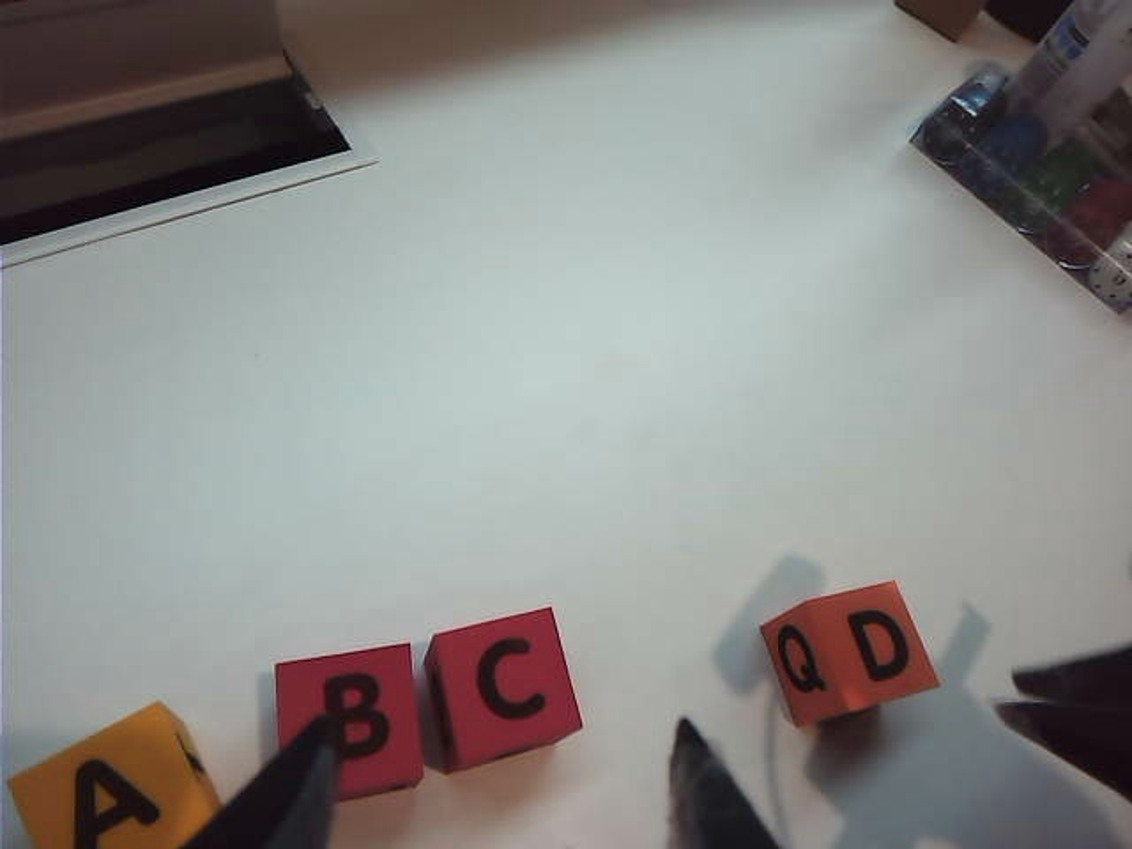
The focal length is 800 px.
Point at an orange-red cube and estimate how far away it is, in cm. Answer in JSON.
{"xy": [849, 651], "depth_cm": 36.3}
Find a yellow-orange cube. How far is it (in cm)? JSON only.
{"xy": [108, 796], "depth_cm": 27.4}
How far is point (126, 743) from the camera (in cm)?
28.2
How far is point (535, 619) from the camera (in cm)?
33.6
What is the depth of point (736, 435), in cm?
46.4
